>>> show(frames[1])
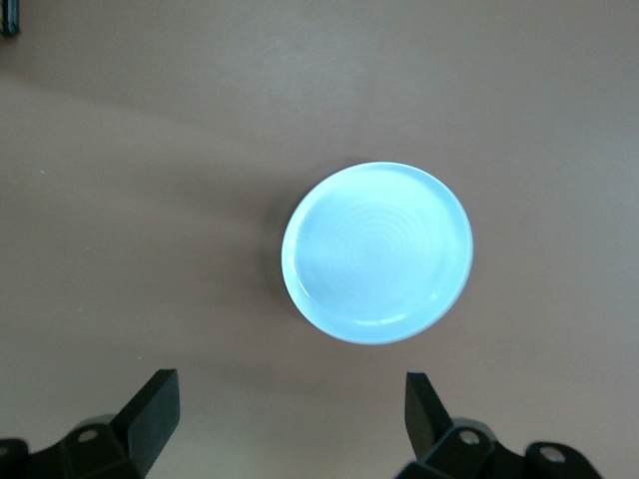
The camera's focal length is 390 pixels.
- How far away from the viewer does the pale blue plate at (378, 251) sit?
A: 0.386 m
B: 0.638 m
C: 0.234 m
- A
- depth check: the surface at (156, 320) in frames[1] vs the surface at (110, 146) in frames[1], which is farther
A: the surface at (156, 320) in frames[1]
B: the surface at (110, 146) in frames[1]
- A
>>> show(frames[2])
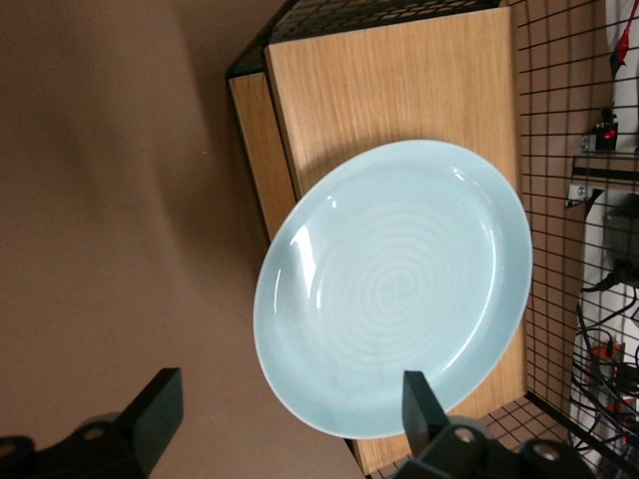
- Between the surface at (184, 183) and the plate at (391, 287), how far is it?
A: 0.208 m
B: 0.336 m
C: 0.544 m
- A
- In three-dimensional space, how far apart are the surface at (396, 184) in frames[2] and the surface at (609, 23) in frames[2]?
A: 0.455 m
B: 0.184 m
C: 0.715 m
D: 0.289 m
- A
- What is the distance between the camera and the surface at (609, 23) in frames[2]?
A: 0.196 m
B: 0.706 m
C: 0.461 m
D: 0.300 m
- C
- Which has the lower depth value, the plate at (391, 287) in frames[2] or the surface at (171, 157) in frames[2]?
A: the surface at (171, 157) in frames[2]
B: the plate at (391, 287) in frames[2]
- B
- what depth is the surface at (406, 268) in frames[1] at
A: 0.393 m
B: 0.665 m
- A
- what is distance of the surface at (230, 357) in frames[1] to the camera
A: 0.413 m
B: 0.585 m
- A
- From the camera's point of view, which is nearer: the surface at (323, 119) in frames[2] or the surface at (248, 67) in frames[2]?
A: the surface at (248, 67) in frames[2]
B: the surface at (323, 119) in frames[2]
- B
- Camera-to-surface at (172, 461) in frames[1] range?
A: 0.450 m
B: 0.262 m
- A
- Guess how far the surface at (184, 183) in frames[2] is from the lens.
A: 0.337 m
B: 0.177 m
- A
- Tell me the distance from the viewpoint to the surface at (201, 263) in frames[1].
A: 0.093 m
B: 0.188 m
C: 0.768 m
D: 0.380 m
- D
